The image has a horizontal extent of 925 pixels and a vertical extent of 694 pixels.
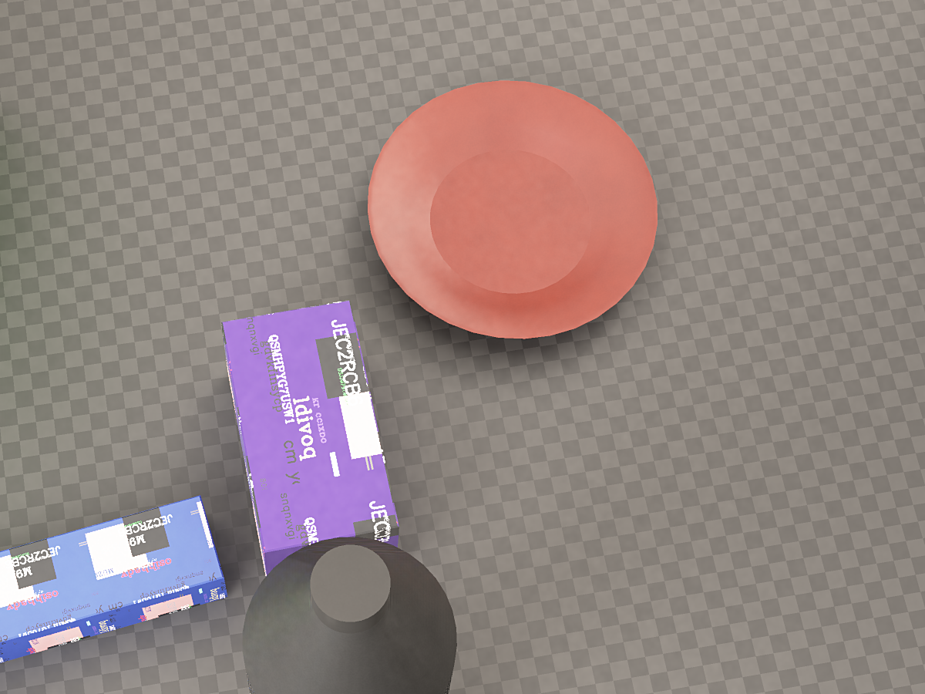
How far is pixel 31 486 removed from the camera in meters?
1.071

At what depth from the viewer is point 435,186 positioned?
1.153m

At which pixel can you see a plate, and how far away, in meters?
(512, 209), 1.151 meters

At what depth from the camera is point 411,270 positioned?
111.8 centimetres

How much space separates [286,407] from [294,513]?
58mm

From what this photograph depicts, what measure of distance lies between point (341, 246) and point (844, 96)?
12.67 inches

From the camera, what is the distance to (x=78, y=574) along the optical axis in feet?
3.331

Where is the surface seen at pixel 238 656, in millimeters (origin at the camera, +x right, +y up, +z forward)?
(-118, -163, 1039)

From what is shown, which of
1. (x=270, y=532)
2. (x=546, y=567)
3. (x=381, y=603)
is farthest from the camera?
(x=546, y=567)

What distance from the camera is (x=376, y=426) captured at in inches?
40.13

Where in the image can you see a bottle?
[349,624]

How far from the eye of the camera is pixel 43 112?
1164mm

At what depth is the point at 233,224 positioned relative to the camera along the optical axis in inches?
44.93

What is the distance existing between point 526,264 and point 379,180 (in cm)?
9.7

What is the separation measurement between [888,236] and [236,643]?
1.470 ft

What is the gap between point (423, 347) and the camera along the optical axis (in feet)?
3.663

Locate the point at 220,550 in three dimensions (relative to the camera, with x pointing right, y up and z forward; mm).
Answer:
(-131, -109, 1062)

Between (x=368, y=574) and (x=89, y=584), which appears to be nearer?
(x=368, y=574)
